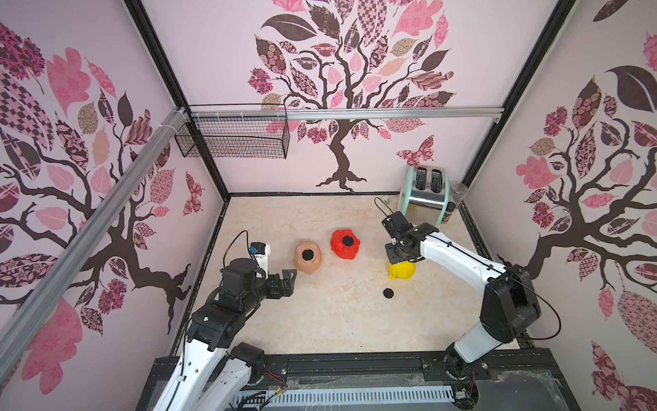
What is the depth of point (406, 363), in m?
0.78
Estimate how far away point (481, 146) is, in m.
1.07
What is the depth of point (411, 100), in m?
0.94
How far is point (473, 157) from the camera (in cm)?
113.5
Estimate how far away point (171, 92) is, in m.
0.85
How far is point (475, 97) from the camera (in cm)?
93.5
